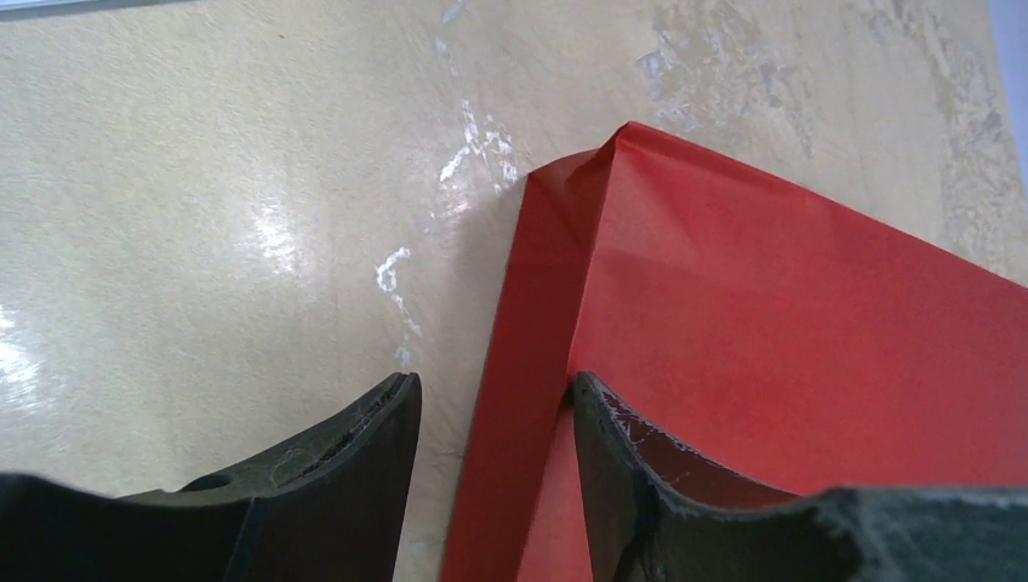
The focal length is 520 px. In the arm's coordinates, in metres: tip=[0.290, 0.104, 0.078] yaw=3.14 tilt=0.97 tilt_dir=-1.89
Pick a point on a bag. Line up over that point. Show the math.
Bag: pixel (789, 329)
Where the gripper would land: (434, 365)
Offset right in the image ≈ 0.111 m
Offset up in the image ≈ 0.014 m
Image right, in the arm's axes = (cos(yaw), sin(yaw)) = (cos(3.14), sin(3.14)) = (-1.000, 0.002)
Image up, in the arm's axes = (-sin(yaw), cos(yaw)) = (-0.002, -1.000)
Move = offset right × image right + offset up × image up = 0.111 × (-1.000, 0.002) + 0.014 × (-0.002, -1.000) = (-0.111, -0.014) m
Target = tip + move = (0.290, 0.104) + (-0.111, -0.014) = (0.179, 0.090) m
Length of the move = √((-0.111)² + (-0.014)²) = 0.112 m
Lined up to begin with (within 0.02 m)? 0.112 ≥ 0.02, so no
